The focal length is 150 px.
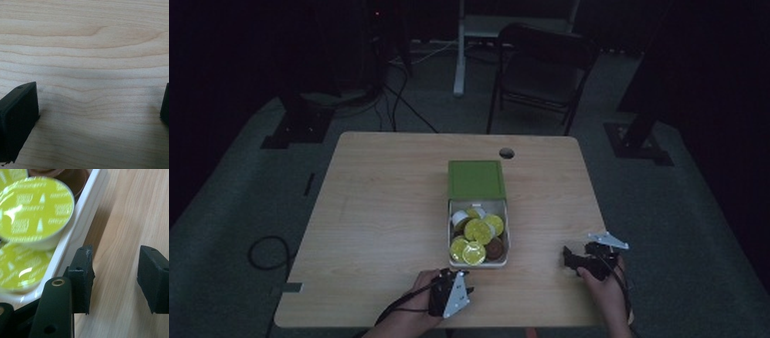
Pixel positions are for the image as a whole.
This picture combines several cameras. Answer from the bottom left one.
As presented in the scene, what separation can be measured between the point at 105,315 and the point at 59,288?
0.235ft

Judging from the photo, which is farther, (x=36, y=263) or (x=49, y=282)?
(x=36, y=263)

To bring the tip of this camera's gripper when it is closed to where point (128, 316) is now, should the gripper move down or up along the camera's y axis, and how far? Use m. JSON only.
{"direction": "down", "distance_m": 0.041}

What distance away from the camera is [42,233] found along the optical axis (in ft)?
0.315

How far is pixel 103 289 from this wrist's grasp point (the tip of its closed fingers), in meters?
0.034

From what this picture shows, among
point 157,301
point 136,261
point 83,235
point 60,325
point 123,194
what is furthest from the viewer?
point 123,194

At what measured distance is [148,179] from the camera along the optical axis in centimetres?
16.5

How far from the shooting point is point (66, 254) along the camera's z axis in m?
0.098

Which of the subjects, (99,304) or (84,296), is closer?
(84,296)

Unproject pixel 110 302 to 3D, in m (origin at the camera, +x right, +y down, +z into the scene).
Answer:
(0.022, 0.041, 0.126)

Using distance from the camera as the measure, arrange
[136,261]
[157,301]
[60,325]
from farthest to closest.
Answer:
[136,261]
[157,301]
[60,325]

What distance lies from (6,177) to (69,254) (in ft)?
0.259

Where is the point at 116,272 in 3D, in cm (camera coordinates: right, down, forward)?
(2.9, 1.7, 13.5)

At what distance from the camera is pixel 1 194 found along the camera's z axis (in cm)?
11.4

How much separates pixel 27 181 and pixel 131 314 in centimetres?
12.3

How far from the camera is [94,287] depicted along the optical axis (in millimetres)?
140

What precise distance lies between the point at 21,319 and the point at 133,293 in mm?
84

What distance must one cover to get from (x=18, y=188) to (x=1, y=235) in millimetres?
36

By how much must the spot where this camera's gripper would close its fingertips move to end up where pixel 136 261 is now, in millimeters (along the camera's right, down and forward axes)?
(23, 0, 18)

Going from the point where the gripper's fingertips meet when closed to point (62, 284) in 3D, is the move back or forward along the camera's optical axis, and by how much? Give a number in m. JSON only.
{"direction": "back", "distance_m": 0.041}

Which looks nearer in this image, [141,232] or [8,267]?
[8,267]

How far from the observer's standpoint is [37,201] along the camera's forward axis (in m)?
0.106

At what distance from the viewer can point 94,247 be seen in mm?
161

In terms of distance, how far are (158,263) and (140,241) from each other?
0.219 ft

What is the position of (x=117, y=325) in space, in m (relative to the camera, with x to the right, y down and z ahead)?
(0.025, 0.055, 0.115)

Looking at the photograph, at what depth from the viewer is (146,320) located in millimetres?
106

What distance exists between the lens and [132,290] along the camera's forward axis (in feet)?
0.396
